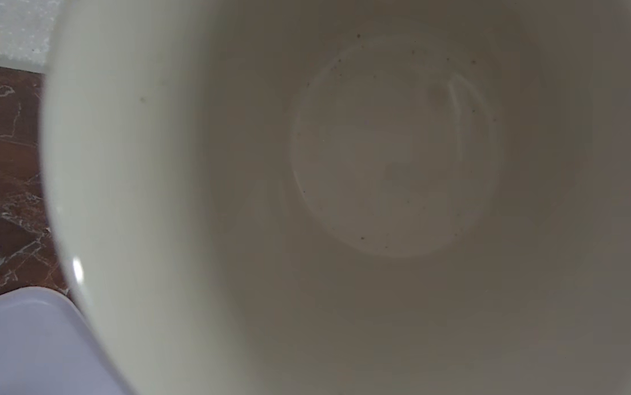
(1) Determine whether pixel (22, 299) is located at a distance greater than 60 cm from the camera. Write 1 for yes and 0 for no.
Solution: 0
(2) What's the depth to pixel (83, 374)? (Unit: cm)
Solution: 36.7 cm or so.
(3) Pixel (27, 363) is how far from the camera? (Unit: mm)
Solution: Pixel (27, 363) sits about 339 mm away.
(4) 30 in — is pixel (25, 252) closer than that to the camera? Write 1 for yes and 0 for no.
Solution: 1
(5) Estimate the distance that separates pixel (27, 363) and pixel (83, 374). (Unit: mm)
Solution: About 47 mm, straight-line.
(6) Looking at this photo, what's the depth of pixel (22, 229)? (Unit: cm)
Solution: About 42.0 cm from the camera.
